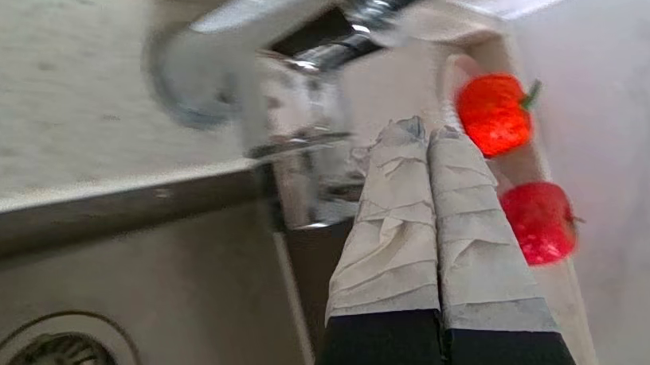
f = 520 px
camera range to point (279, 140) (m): 0.207
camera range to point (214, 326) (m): 0.475
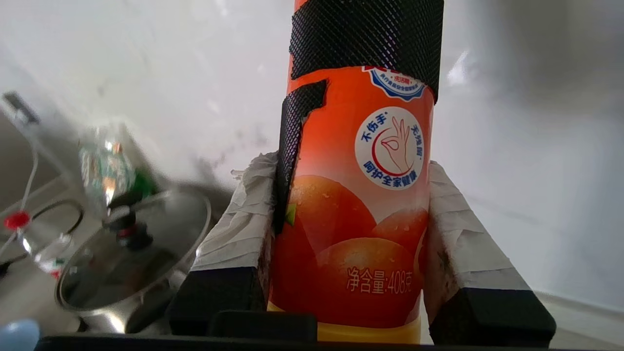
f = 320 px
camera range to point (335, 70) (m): 0.101
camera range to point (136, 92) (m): 0.524
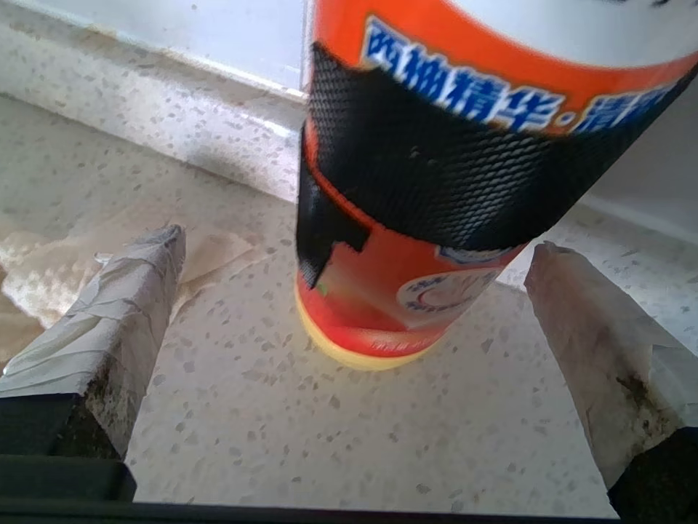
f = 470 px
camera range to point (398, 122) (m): 0.072
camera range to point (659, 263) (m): 0.167
